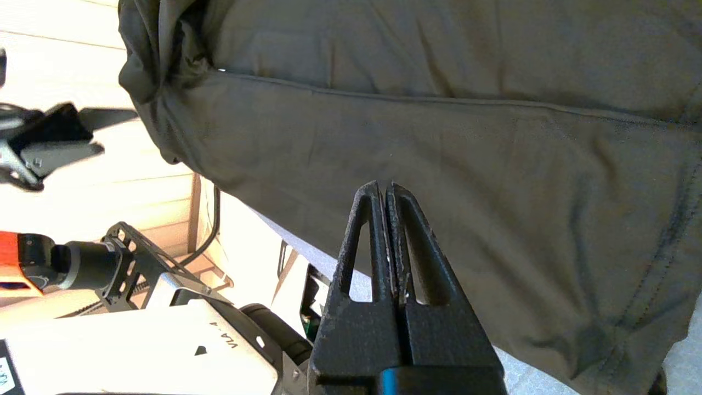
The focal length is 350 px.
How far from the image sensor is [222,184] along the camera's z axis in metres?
0.45

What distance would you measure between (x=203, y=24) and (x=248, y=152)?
0.16m

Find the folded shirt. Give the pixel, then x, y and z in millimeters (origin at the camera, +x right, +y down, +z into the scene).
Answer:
[439, 121], at (57, -52, 246)

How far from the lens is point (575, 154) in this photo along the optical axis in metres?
0.20

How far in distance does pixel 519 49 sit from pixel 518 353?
0.630 ft

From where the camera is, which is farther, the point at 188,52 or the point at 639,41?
the point at 188,52

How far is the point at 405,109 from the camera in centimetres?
25.9

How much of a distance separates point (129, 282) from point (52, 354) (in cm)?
31.3

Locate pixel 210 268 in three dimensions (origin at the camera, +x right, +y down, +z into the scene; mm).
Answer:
(-596, 290, 1470)

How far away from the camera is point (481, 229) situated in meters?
0.24

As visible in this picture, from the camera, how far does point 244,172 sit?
40.9 cm

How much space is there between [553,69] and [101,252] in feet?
2.29

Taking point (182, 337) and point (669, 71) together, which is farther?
point (182, 337)

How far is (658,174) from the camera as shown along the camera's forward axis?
0.579ft

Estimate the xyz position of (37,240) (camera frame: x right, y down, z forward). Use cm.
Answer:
(-48.3, 6.5, 54.0)

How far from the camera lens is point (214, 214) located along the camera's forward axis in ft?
4.61

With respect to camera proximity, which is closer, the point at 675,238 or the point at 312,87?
the point at 675,238

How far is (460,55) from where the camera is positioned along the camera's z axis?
0.769 ft
